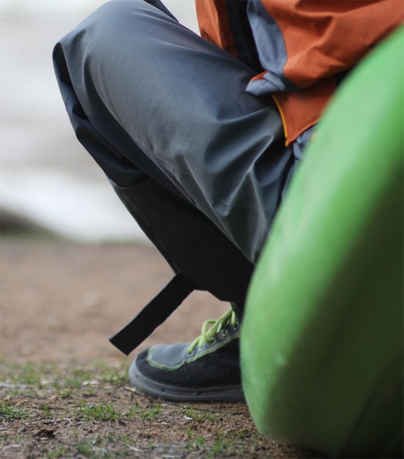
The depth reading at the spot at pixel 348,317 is 1.23m.
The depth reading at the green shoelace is 1.80m.
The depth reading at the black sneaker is 1.80m.
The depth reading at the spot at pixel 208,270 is 1.69m.
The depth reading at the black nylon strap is 1.76m.
